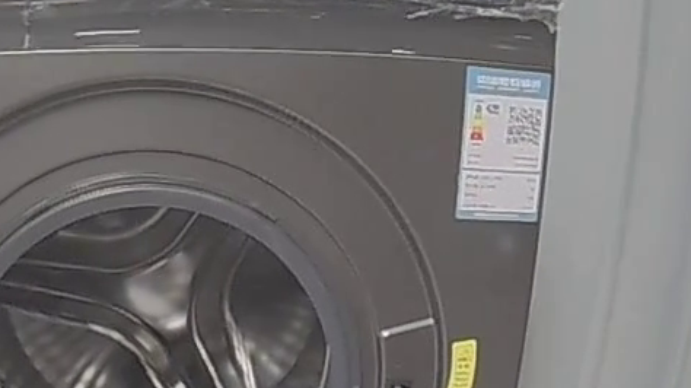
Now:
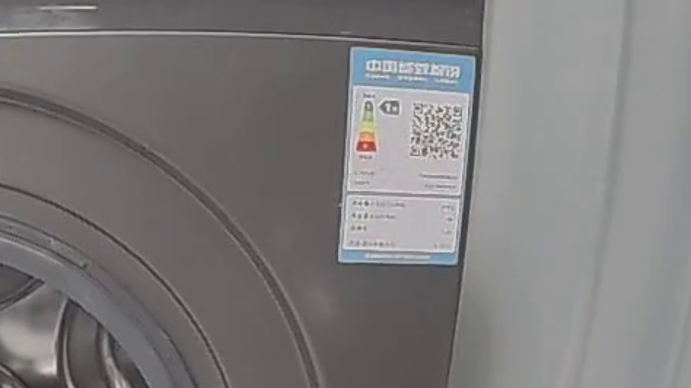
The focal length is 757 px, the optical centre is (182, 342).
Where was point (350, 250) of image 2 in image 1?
[463, 210]
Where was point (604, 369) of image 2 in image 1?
[626, 334]
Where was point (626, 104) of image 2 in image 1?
[643, 102]
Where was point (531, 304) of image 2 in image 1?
[563, 275]
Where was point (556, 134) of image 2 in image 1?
[584, 129]
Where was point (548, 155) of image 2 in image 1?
[578, 146]
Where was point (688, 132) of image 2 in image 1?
out of view
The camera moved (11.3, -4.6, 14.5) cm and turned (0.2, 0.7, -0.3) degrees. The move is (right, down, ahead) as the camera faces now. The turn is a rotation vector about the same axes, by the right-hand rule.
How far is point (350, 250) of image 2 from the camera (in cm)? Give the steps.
Same point in image 1: (463, 210)
Lens distortion: too large to triangulate
Depth by eye ≈ 39.5 cm
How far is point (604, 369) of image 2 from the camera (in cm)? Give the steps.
Same point in image 1: (626, 334)
Lens distortion: too large to triangulate
Depth by eye ≈ 105.6 cm
